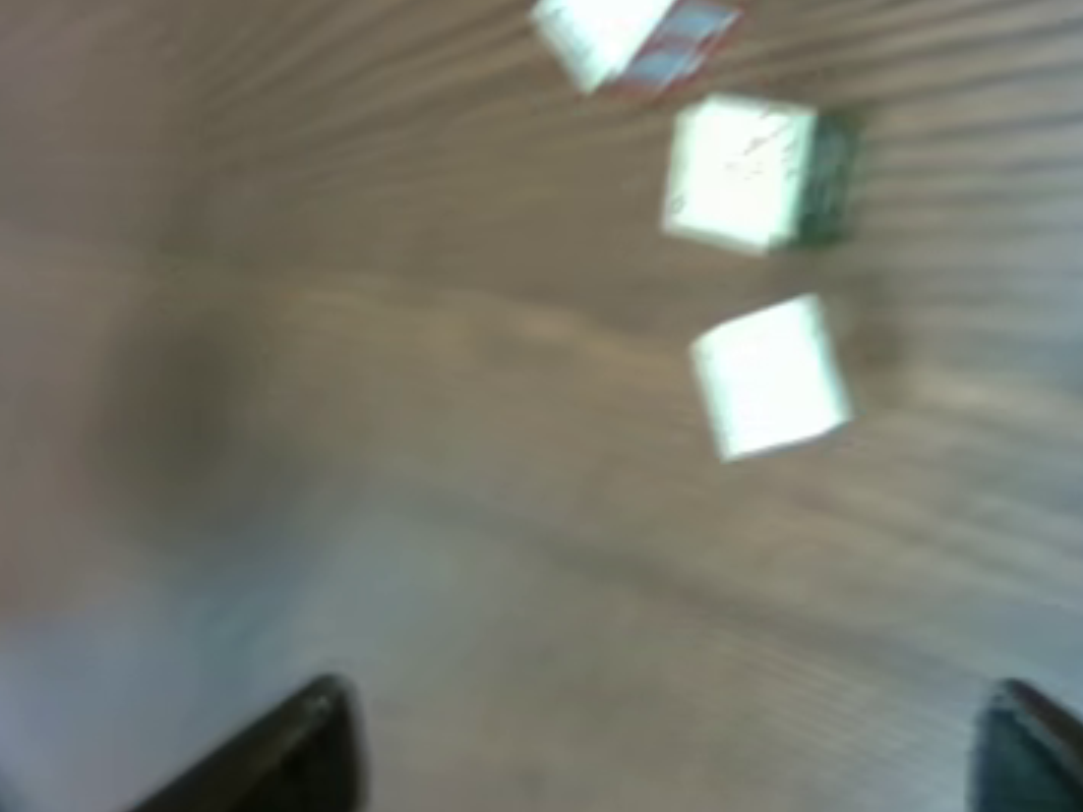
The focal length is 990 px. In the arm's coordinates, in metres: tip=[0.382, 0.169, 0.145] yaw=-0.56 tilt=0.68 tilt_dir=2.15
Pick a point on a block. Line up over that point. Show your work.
Block: at (764, 355)
Where the gripper would land: (1079, 443)
Error right in the image ≈ -0.063 m
Error up in the image ≈ 0.017 m
Image right, in the arm's axes = (cos(yaw), sin(yaw)) = (cos(-0.56), sin(-0.56)) = (0.847, -0.531)
Image up, in the arm's axes = (-sin(yaw), cos(yaw)) = (0.531, 0.847)
Move = error right × image right + error up × image up = -0.063 × (0.847, -0.531) + 0.017 × (0.531, 0.847) = (-0.044, 0.048) m
Target = tip + move = (0.382, 0.169) + (-0.044, 0.048) = (0.338, 0.217) m
Length of the move = √((-0.044)² + 0.048²) = 0.065 m
Already lined up (within 0.02 m)? 0.065 ≥ 0.02, so no
